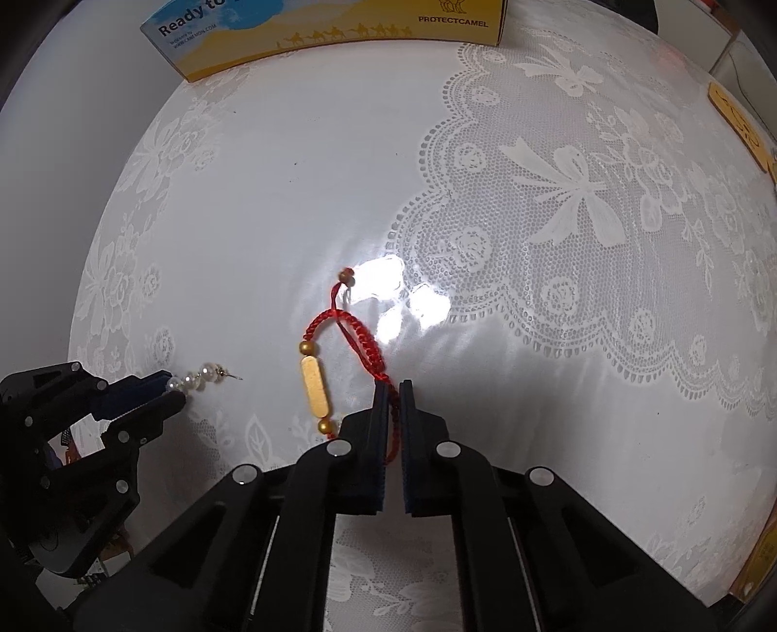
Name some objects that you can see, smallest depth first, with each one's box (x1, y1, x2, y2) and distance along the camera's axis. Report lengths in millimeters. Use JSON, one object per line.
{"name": "yellow wooden piece", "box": [301, 355, 330, 419], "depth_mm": 136}
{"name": "red braided bracelet", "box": [300, 268, 400, 464], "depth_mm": 138}

